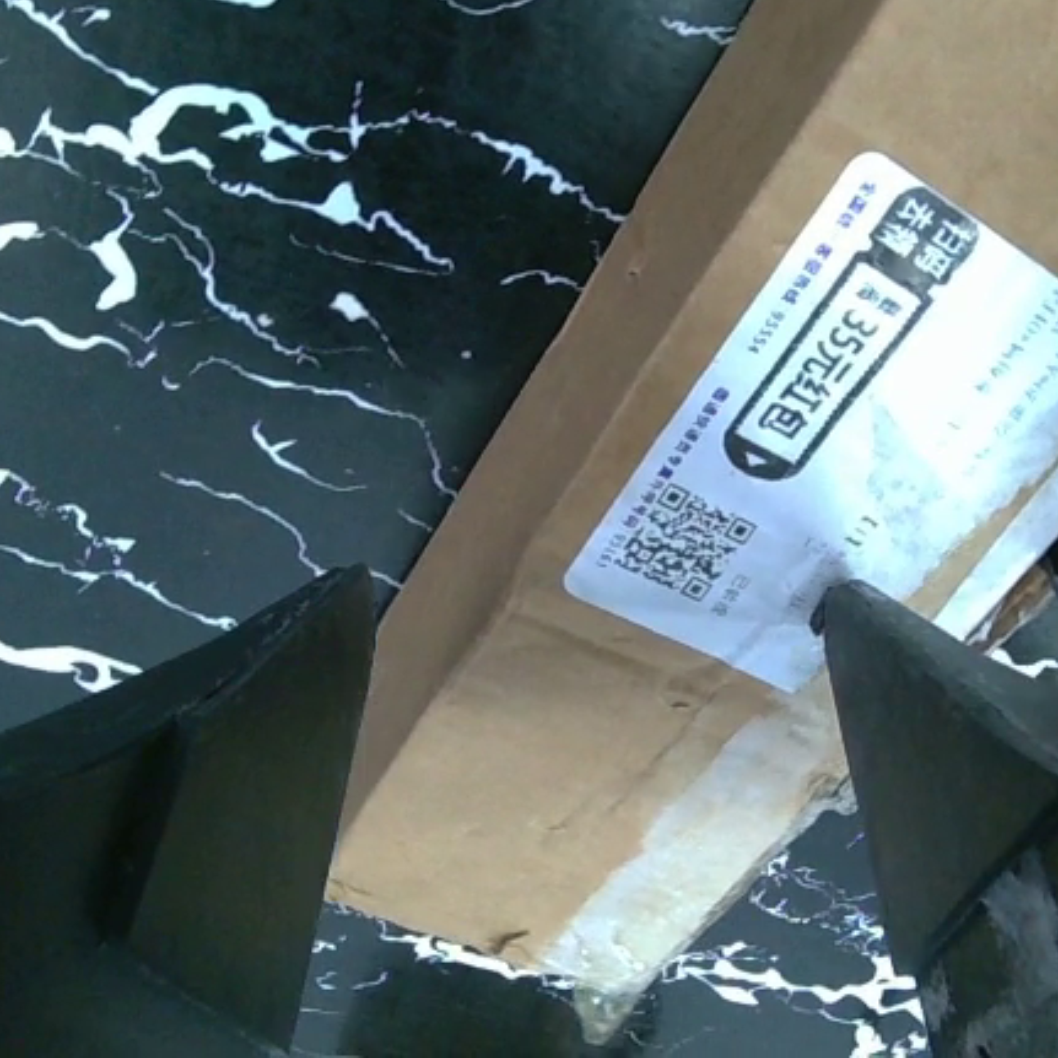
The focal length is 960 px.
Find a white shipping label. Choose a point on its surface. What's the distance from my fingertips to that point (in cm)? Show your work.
Where the fingertips would meet: pixel (605, 602), depth: about 14.9 cm
White shipping label: pixel (916, 393), depth: about 13.5 cm
Forward = object depth - fingertip depth = 13.5 - 14.9 = -1.4 cm
Right of the fingertips: about 4.4 cm
Down from the fingertips: about -3.1 cm
Straight-line distance = sqrt(forward^2 + right^2 + down^2) = sqrt((-1.4)^2 + 4.4^2 + (-3.1)^2) = 5.6 cm
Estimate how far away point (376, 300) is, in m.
0.20
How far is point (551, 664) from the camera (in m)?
0.15
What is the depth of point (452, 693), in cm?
15.6
